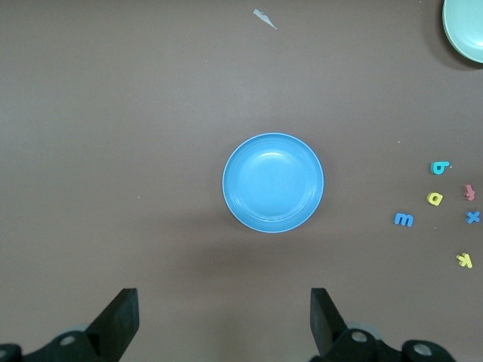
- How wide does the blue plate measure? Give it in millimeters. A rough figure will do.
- I'd estimate 198 mm.
